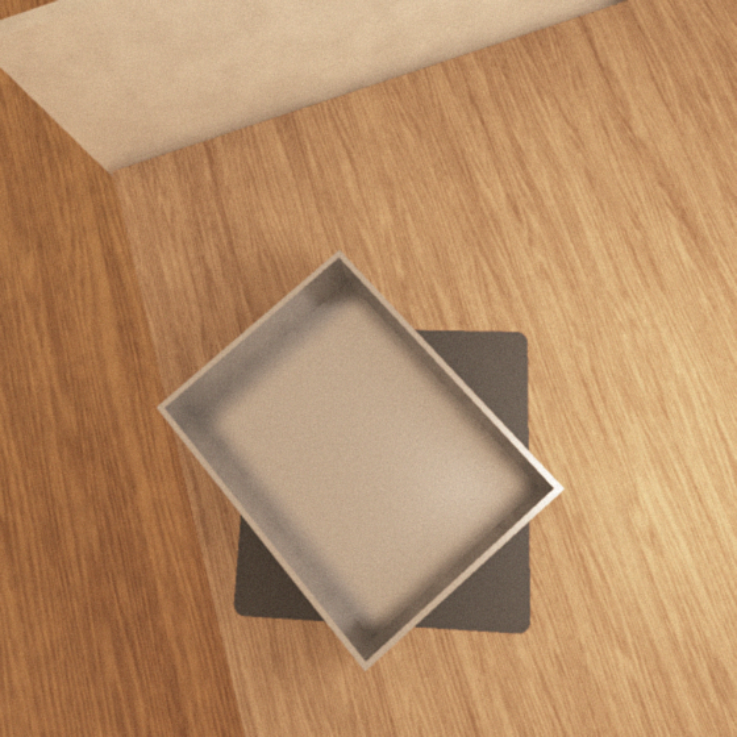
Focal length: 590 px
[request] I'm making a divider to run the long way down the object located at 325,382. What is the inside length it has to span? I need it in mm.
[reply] about 364 millimeters
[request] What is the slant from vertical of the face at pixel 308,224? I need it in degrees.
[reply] about 90°
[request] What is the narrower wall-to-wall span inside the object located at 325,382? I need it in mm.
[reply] about 275 millimeters
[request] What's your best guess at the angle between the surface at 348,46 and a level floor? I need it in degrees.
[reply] about 90°
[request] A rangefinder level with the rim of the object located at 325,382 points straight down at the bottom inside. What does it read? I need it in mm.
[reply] about 91 millimeters
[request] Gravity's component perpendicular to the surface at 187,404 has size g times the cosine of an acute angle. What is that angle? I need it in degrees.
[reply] about 90°
